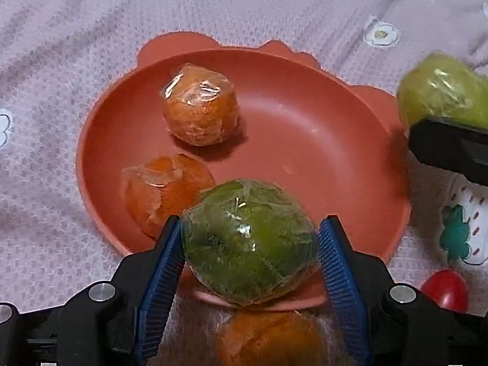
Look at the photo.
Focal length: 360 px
If the robot picked up the orange plate near 323,138, it would carry it to the red tomato near 444,286 by moving it to the right in the frame.
Toward the red tomato near 444,286, the orange plate near 323,138 must move in the image in this vertical direction: down.
Vertical direction in the photo, the orange plate near 323,138 to the green fruit near 249,236: down.
from the camera's view, the green fruit near 249,236 is, relative to the orange plate near 323,138, on the left.
the depth move for the orange plate near 323,138 to reach the green fruit near 249,236, relative to the camera, is closer
